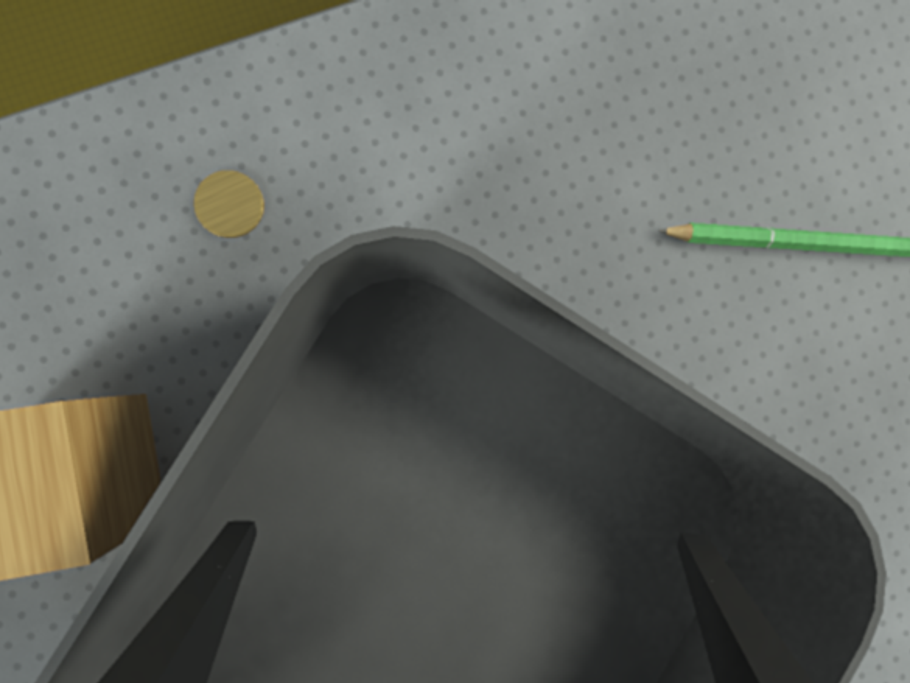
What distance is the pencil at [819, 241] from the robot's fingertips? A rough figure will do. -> around 20 centimetres
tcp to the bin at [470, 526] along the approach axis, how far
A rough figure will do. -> around 7 centimetres
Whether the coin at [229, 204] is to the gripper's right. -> no
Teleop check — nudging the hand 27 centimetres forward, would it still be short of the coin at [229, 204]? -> no
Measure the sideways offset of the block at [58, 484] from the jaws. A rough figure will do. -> left by 12 centimetres
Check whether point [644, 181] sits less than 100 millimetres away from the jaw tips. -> no
